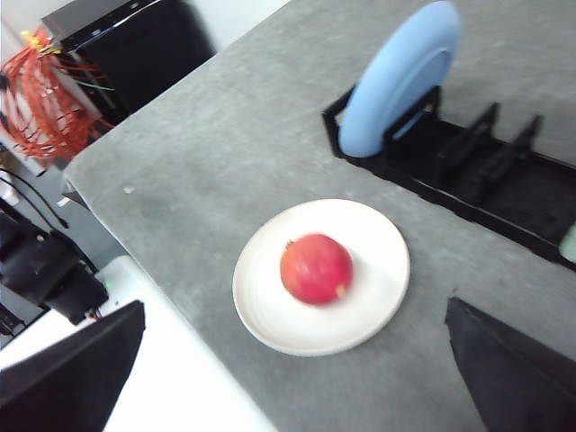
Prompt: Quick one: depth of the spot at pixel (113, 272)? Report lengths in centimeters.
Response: around 58.5 centimeters

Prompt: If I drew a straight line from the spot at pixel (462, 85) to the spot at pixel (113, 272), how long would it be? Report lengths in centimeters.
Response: around 58.2 centimeters

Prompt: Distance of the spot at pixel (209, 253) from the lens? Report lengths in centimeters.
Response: around 55.3 centimeters

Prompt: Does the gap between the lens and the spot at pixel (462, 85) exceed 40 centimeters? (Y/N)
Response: Y

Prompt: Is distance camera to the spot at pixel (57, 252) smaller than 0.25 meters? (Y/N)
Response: N

